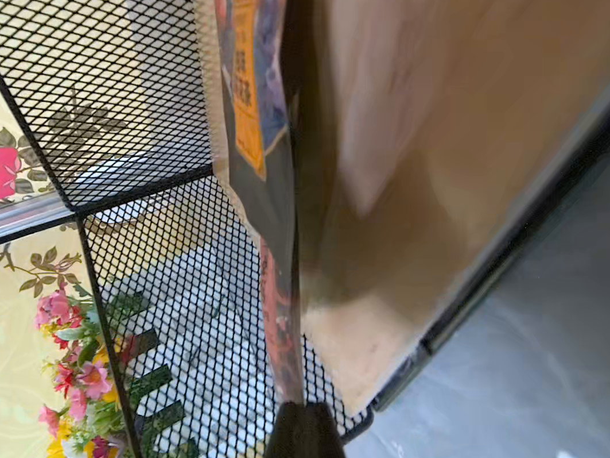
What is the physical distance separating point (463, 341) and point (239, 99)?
9.5 centimetres

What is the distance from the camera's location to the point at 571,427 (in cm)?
9.0

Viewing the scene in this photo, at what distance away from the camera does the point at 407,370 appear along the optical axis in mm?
145

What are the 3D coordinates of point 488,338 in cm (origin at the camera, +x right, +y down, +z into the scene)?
(4.7, 2.6, 10.3)

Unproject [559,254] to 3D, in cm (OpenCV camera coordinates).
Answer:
(4.9, 0.4, 7.7)

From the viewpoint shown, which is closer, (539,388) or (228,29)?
(539,388)

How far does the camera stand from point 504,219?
7.3cm

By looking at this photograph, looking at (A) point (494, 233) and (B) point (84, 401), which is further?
(B) point (84, 401)

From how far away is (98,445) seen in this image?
38.4cm

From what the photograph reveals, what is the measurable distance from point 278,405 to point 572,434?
0.425ft

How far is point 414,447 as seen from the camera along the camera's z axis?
0.539 feet

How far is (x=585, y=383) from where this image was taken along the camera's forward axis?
0.272ft

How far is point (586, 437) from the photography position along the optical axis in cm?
8.8

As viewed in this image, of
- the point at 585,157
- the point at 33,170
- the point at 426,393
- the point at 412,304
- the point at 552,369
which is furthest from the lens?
the point at 33,170

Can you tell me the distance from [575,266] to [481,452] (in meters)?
0.076

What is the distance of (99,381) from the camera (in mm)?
364

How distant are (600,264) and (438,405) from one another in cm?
8.2

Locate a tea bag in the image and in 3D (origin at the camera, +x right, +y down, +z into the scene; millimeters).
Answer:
(249,64), at (-16, -45, 109)
